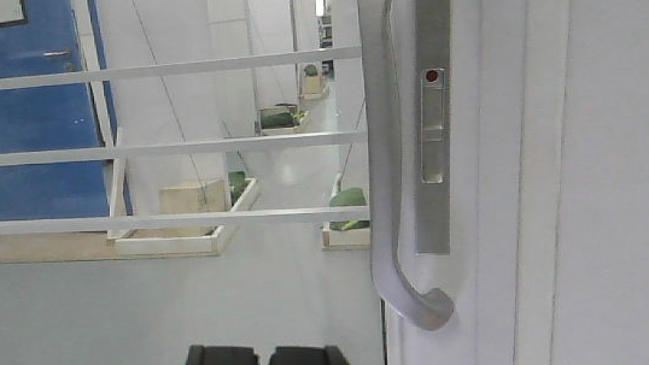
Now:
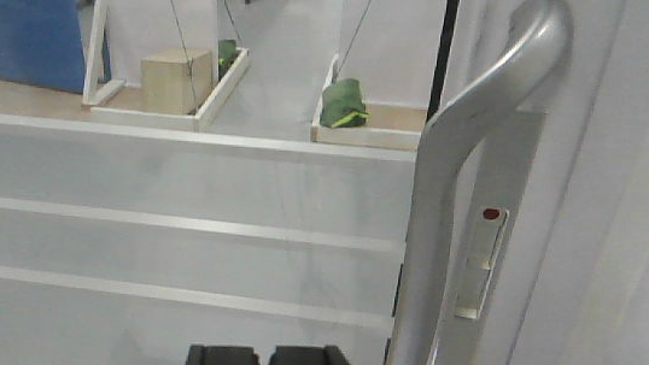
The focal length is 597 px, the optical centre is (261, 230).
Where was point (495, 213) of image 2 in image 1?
[435, 75]
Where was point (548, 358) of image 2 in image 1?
[506, 203]
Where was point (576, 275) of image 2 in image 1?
[508, 120]
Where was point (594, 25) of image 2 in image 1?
out of view
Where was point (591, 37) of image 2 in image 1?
out of view
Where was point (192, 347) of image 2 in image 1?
on the gripper
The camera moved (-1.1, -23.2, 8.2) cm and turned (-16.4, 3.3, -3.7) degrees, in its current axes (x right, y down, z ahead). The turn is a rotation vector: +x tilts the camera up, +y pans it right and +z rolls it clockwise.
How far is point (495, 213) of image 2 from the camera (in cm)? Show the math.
Same point in image 1: (435, 75)
Lens distortion: small
With the camera's turn undone = (435, 75) rotated by (16.4, -3.3, 3.7) degrees = (434, -111)
Disparity in y = -111 − 213 = -324 px
Pixels from centre = -111 − 230 = -341 px
Depth = (focal length × move down − pixels from centre × move ahead) / disparity = (597 × (-23.2) − (-341) × 8.2) / (-324) = (-13850.4 − (-2796.2)) / (-324) = -11054.2 / (-324) = 34.1 cm
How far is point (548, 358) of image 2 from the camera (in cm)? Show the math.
Same point in image 1: (506, 203)
Lens distortion: small
With the camera's turn undone = (506, 203) rotated by (16.4, -3.3, 3.7) degrees = (485, 43)
Disparity in y = 43 − 358 = -315 px
Pixels from centre = 43 − 230 = -187 px
Depth = (focal length × move down − pixels from centre × move ahead) / disparity = (597 × (-23.2) − (-187) × 8.2) / (-315) = (-13850.4 − (-1533.4)) / (-315) = -12317 / (-315) = 39.1 cm
